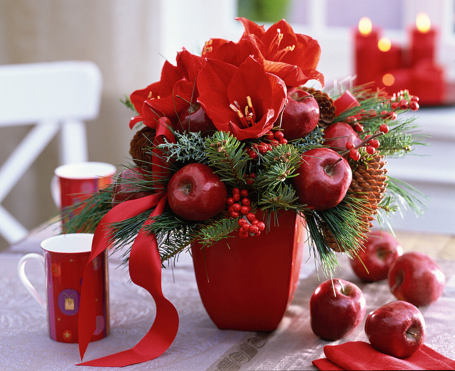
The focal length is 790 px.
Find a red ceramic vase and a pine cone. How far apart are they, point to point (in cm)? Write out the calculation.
Red ceramic vase: pixel (251, 275), depth: about 91.0 cm
Pine cone: pixel (365, 191), depth: about 87.0 cm
Gap across the image: about 15.9 cm
Depth gap = 91.0 - 87.0 = 4.0 cm
Distance = sqrt(gap across the image^2 + depth gap^2) = sqrt(15.9^2 + 4.0^2) = 16.4 cm
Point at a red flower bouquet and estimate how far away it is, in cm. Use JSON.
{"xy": [245, 179], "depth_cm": 84.8}
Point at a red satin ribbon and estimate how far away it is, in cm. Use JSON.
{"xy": [136, 269], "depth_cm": 85.5}
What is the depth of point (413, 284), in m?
0.996
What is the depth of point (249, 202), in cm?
84.7
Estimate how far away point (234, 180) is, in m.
0.846
